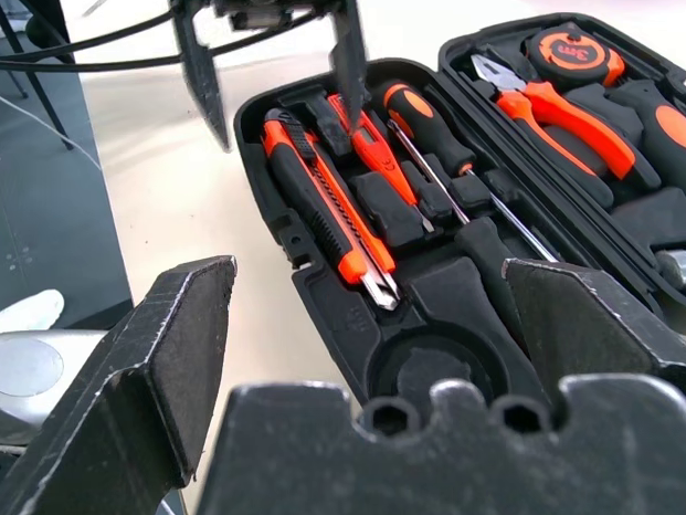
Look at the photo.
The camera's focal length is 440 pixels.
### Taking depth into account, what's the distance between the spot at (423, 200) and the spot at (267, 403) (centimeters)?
19.9 centimeters.

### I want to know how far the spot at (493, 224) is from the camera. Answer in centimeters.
22.0 centimeters.

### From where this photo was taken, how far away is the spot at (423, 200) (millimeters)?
237 millimeters.

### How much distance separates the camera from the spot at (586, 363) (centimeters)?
7.2 centimeters.

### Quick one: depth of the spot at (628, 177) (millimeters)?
246 millimeters.

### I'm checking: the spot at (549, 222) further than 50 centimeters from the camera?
No.

